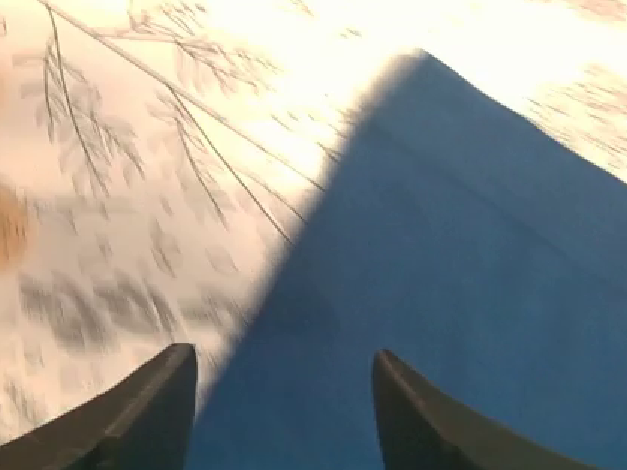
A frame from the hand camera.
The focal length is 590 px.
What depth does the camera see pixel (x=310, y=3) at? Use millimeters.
~173 mm.
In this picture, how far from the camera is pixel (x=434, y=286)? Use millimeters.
~191 mm.
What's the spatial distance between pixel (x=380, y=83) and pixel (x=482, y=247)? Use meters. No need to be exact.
~0.06 m.
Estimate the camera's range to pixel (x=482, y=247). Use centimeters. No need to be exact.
~19 cm.
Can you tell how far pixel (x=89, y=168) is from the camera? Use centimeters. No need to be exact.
~17 cm.
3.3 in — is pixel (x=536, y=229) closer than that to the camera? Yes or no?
No.
